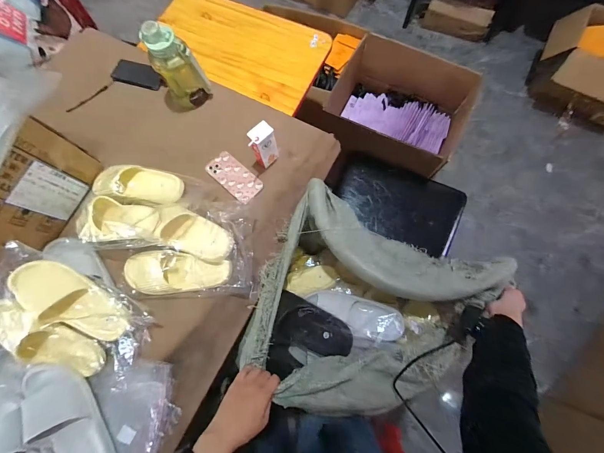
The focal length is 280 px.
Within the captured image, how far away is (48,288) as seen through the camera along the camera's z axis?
0.598m

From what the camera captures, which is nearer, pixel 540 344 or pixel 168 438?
pixel 168 438

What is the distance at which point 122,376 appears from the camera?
615 mm

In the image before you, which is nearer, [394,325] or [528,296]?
[394,325]

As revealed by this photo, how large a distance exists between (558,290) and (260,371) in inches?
52.82

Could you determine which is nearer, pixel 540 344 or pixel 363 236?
pixel 363 236

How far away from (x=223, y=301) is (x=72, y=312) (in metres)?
0.315

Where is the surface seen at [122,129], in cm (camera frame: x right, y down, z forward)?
(-55.7, -30.2, 86.4)

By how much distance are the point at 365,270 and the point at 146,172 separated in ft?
2.017

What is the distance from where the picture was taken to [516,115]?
1278mm

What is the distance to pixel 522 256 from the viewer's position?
1280 millimetres

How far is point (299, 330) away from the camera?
0.649 meters

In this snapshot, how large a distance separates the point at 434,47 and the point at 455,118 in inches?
25.79

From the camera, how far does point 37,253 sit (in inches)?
25.00

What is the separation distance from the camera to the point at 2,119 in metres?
0.525

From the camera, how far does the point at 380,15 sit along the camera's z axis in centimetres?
163.4

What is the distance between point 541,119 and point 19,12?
2064 millimetres

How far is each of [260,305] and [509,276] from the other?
0.552 meters

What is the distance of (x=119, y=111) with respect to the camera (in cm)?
84.5

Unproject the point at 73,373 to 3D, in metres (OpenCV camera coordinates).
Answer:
(-0.495, 0.319, 0.604)

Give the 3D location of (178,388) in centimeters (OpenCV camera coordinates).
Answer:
(-27.9, 36.6, 62.8)
